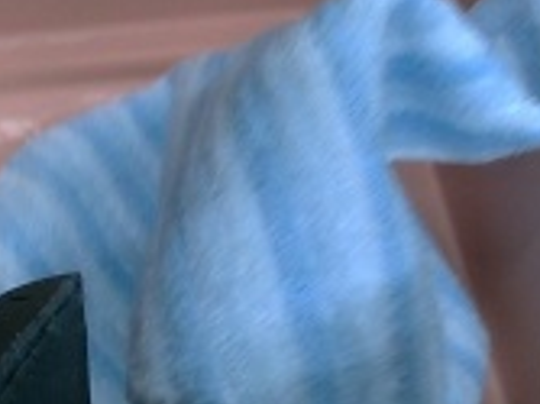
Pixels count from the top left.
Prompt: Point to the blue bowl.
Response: This image doesn't seem to have a blue bowl in it.

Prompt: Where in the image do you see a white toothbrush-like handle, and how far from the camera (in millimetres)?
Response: I can't spot any white toothbrush-like handle.

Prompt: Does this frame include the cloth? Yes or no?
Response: yes

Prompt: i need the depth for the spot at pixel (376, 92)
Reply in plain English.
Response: Depth: 144 mm.

